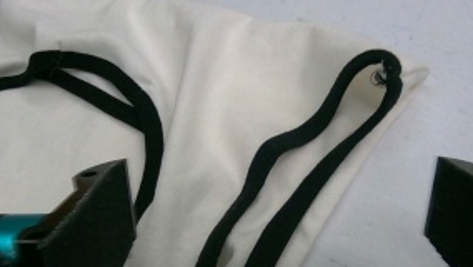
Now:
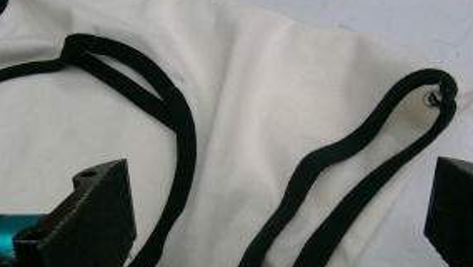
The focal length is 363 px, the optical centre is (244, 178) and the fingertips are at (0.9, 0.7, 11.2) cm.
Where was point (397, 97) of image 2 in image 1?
[346, 79]
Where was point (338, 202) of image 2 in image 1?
[298, 185]
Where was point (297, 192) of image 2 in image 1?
[257, 178]
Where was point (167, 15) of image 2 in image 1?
[130, 23]
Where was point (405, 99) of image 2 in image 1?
[354, 80]
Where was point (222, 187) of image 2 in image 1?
[183, 179]
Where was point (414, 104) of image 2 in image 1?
[363, 84]
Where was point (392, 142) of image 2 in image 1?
[347, 123]
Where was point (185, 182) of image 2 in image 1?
[153, 178]
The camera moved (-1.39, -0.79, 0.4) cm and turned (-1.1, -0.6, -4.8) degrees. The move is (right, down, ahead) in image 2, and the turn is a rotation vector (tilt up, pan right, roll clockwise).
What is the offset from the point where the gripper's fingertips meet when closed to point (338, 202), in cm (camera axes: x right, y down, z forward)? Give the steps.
In image 1: (298, 185)
Lens distortion: small
Corrected for the turn = (298, 185) rotated by (1.1, 0.6, 4.8) degrees = (301, 183)
Parallax in x = 301 - 338 = -37 px
Pixels from centre = 301 - 244 = 57 px
Depth = (focal length * move right - pixels from centre * move ahead) / parallax = (363 * (-1.39) - 57 * 0.4) / (-37) = (-504.57 - 22.8) / (-37) = -527.37 / (-37) = 14.3 cm
Right of the camera = (x - centre x) * depth / focal length = (338 - 244) * 14.3 / 363 = 3.7 cm
Down from the camera = (y - centre y) * depth / focal length = (202 - 178) * 14.3 / 363 = 0.9 cm
Offset = (right, down, depth) - fingertips = (3.7, 0.9, 14.3) - (0.9, 0.7, 11.2) = (2.8, 0.2, 3.1) cm
Is that point where the fingertips would close? no
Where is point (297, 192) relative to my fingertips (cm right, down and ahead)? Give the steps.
In image 1: (257, 178)
Lens distortion: small
Corrected for the turn = (257, 178) rotated by (1.1, 0.6, 4.8) degrees = (261, 172)
Parallax in x = 261 - 297 = -36 px
Pixels from centre = 261 - 244 = 17 px
Depth = (focal length * move right - pixels from centre * move ahead) / parallax = (363 * (-1.39) - 17 * 0.4) / (-36) = (-504.57 - 6.8) / (-36) = -511.37 / (-36) = 14.2 cm
Right of the camera = (x - centre x) * depth / focal length = (297 - 244) * 14.2 / 363 = 2.1 cm
Down from the camera = (y - centre y) * depth / focal length = (192 - 178) * 14.2 / 363 = 0.5 cm
Offset = (right, down, depth) - fingertips = (2.1, 0.5, 14.2) - (0.9, 0.7, 11.2) = (1.2, -0.2, 3.0) cm
Is that point where the fingertips would close? no
